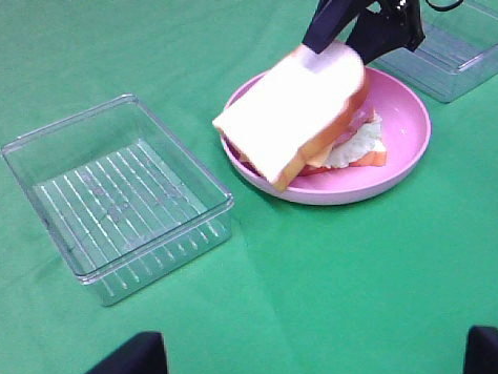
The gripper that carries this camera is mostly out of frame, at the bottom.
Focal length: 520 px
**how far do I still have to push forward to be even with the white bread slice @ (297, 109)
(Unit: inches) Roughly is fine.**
14 inches

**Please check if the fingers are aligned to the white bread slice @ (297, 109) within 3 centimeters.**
yes

